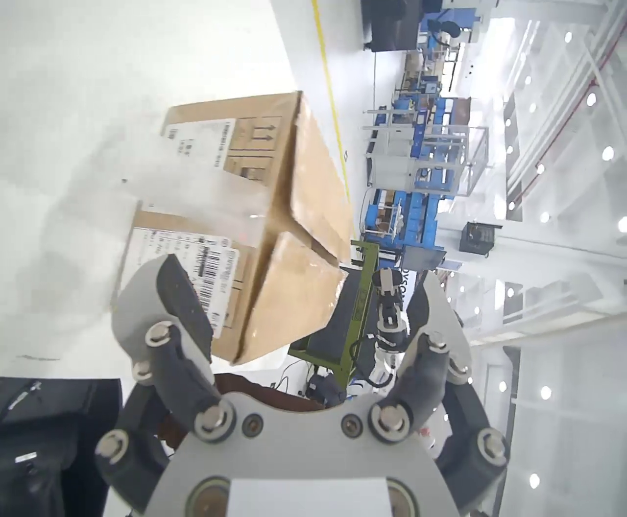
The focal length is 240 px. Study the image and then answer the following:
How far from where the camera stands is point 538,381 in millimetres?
4410

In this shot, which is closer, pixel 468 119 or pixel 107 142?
pixel 107 142

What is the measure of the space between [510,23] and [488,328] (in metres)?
6.603

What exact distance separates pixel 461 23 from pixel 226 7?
375.1cm

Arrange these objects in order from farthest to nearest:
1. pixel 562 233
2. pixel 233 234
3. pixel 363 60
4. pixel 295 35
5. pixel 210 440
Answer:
pixel 562 233, pixel 363 60, pixel 295 35, pixel 233 234, pixel 210 440

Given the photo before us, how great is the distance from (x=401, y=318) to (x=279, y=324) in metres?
0.295

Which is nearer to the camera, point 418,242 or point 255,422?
point 255,422

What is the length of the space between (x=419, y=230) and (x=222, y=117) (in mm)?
5018

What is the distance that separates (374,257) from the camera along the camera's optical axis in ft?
3.915

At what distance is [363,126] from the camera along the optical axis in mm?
3397

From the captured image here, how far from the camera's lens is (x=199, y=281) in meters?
0.203

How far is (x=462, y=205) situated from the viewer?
16.879 ft

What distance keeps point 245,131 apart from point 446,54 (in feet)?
21.396

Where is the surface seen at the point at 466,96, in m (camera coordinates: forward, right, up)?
(4.883, 3.559, 3.636)

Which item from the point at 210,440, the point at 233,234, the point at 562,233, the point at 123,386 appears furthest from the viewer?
the point at 562,233

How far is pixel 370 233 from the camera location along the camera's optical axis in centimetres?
474.5

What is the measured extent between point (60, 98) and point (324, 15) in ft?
8.133

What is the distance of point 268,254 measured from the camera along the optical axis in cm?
19.6

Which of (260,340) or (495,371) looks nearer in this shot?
(260,340)

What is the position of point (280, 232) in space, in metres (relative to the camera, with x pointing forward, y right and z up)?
(0.194, -0.020, 0.023)

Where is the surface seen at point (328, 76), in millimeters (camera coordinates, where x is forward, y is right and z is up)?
(2102, 217, 1704)

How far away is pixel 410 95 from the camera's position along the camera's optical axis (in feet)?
14.940

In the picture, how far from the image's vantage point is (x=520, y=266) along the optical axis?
4427 millimetres
